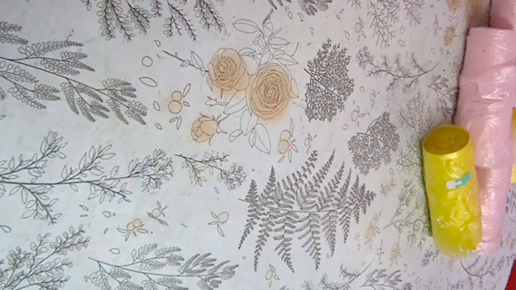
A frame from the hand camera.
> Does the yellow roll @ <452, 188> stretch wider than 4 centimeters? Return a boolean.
true
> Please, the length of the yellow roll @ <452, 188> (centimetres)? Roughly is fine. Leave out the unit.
14
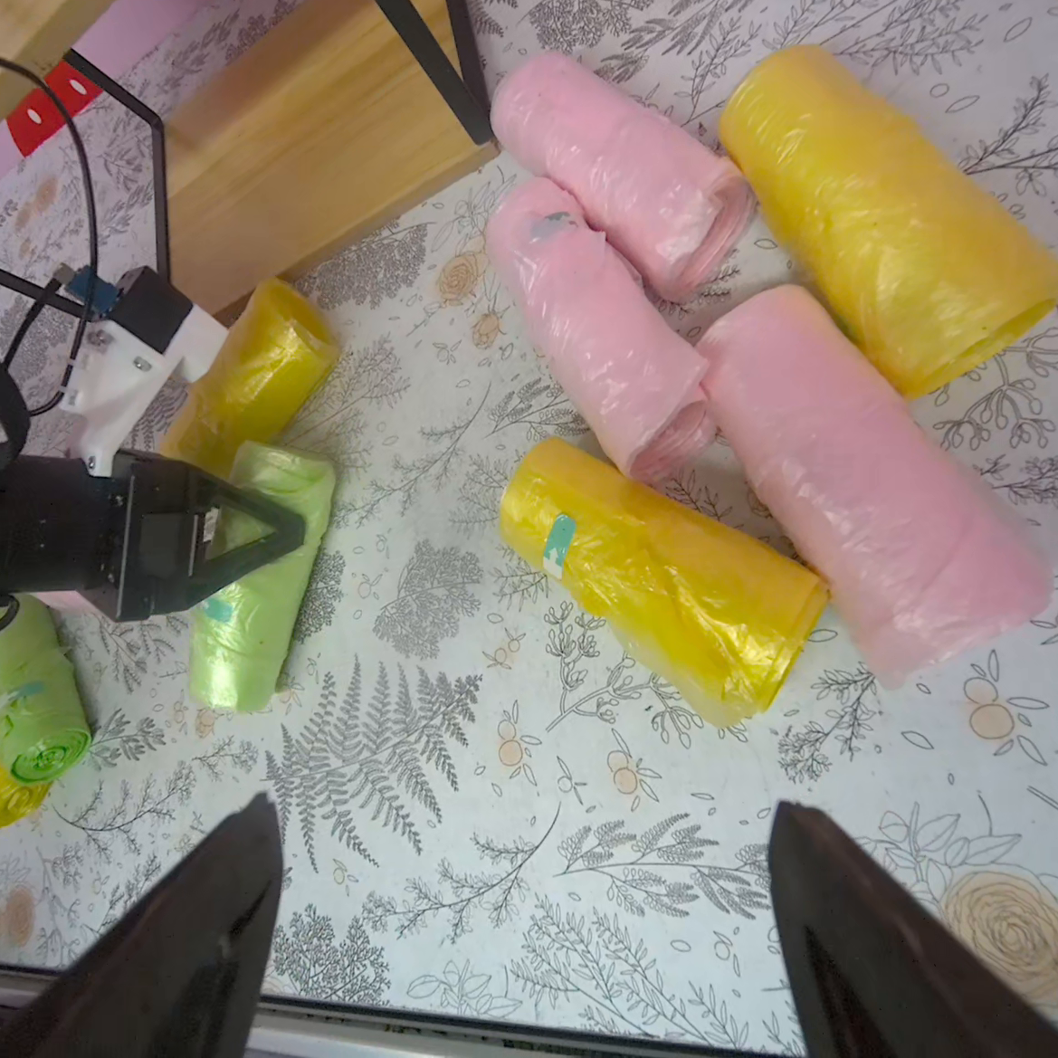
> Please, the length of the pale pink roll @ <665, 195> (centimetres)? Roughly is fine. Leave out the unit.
14
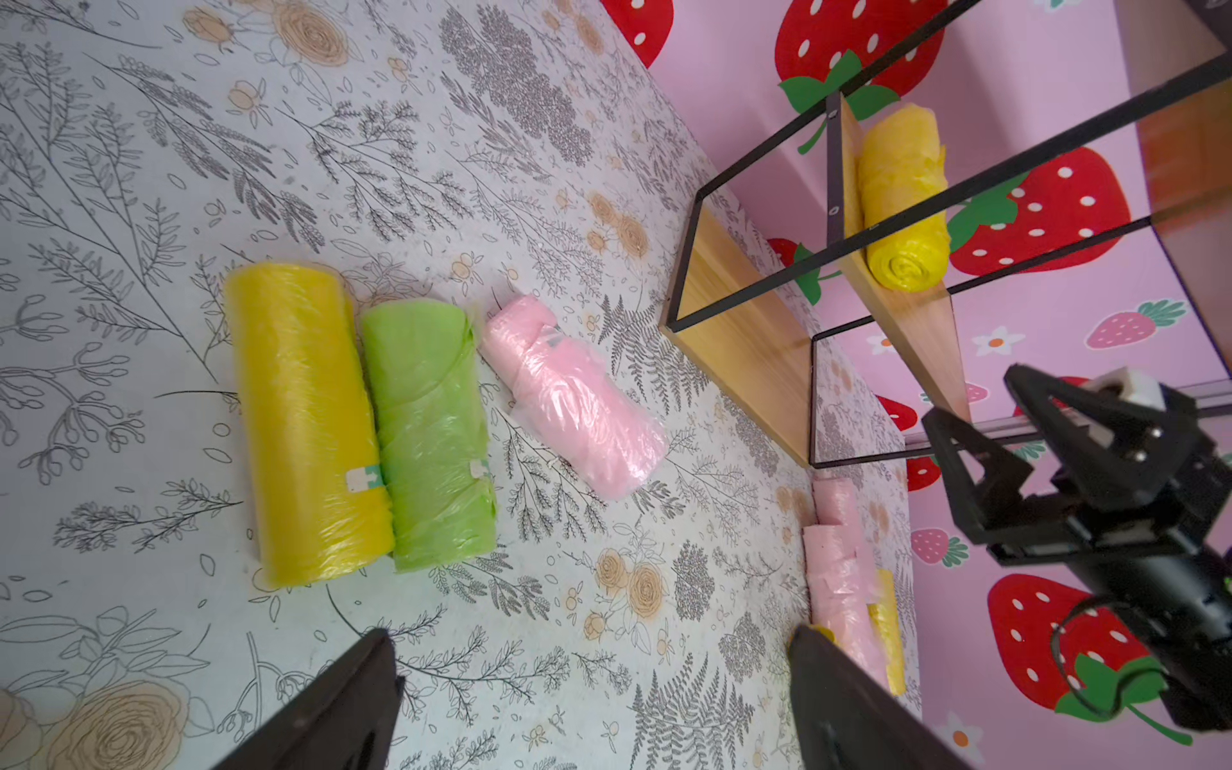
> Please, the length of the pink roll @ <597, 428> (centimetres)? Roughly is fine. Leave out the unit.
15
